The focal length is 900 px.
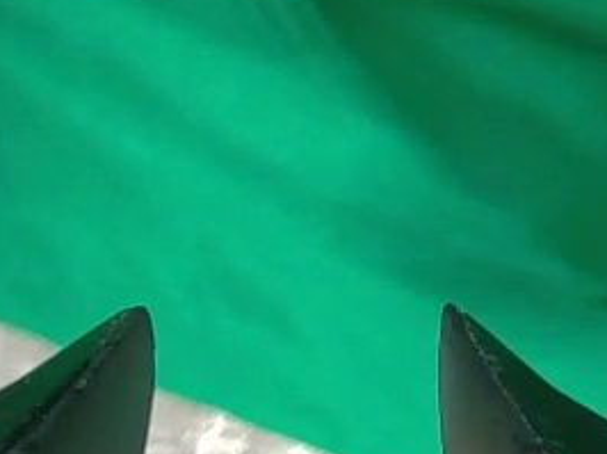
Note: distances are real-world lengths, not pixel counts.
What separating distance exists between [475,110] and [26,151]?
0.422ft

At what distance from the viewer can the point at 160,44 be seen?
0.20 m

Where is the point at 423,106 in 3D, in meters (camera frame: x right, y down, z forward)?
(0.024, -0.025, 0.181)

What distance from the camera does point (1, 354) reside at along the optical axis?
1.120 ft

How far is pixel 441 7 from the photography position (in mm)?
179

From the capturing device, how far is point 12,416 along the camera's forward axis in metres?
0.10

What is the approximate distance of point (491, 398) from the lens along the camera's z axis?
103mm

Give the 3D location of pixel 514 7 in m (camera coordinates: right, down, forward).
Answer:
(0.042, -0.044, 0.179)

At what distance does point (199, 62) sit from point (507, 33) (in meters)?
0.07

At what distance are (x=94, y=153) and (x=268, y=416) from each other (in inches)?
3.65

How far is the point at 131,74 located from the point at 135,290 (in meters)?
0.07

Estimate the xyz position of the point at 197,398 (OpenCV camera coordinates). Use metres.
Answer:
(-0.032, 0.052, 0.272)

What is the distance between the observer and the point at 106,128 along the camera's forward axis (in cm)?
22.8

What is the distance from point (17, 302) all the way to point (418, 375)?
0.415ft

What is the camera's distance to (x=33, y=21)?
21.9 cm

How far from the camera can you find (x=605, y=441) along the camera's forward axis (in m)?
0.09

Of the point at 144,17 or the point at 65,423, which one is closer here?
the point at 65,423

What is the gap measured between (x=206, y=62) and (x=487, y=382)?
0.379 feet

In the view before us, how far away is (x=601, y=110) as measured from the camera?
0.550ft

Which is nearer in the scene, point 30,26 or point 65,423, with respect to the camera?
point 65,423
